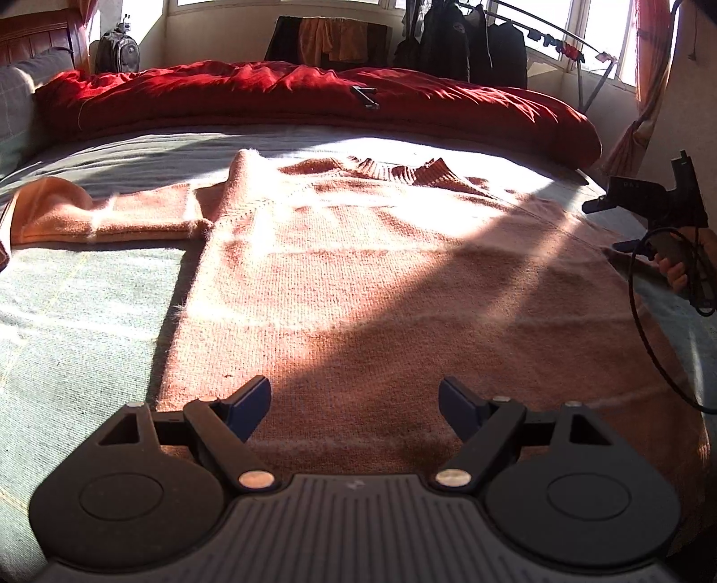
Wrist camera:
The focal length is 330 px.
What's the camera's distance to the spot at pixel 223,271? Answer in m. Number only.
0.244
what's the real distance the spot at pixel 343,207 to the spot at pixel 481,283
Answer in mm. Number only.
166
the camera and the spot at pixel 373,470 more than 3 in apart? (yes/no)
yes
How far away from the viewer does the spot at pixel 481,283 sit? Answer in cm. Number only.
27.5
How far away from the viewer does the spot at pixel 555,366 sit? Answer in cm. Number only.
21.6
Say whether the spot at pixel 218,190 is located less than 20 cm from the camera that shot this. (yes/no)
no
